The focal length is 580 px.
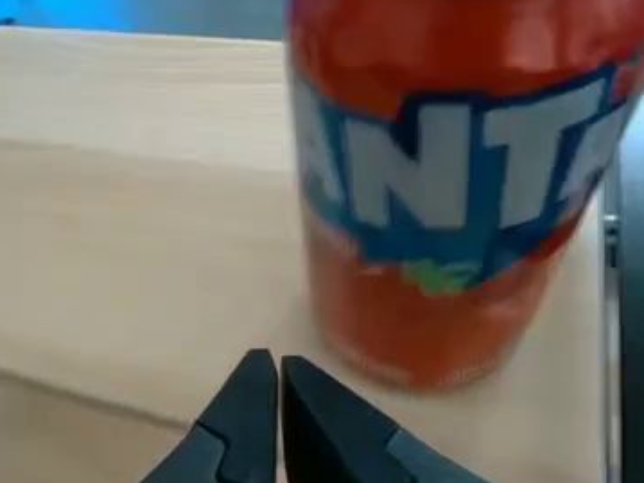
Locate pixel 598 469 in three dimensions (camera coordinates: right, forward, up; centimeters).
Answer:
(7.0, 15.8, -5.9)

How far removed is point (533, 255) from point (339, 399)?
0.06 m

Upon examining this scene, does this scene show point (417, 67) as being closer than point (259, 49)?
Yes

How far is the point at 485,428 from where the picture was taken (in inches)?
6.44

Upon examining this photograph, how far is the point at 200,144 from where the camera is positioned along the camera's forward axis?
0.807ft

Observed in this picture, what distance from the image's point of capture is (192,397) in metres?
0.17

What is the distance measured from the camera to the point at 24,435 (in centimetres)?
31.7

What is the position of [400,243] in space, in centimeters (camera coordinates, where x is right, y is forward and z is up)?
(1.6, 12.6, -0.1)

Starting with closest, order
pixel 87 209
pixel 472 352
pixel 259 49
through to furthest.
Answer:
pixel 472 352
pixel 87 209
pixel 259 49

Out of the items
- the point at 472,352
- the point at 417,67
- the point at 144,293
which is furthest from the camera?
the point at 144,293

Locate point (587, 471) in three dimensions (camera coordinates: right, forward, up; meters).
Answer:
(0.067, 0.157, -0.059)

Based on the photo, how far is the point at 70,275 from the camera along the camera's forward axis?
20.4cm

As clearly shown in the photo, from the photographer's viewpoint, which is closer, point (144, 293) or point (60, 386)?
point (60, 386)

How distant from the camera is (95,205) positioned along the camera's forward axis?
0.744 feet

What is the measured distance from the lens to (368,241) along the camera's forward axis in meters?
0.13

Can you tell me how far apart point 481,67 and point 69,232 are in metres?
0.18

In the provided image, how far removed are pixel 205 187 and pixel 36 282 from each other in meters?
0.07

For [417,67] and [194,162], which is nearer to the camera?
[417,67]

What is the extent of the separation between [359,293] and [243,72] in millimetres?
166

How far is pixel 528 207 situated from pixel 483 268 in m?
0.02

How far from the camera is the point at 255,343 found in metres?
0.18

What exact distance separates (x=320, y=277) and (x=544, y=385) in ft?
0.23

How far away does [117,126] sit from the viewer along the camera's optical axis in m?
0.26
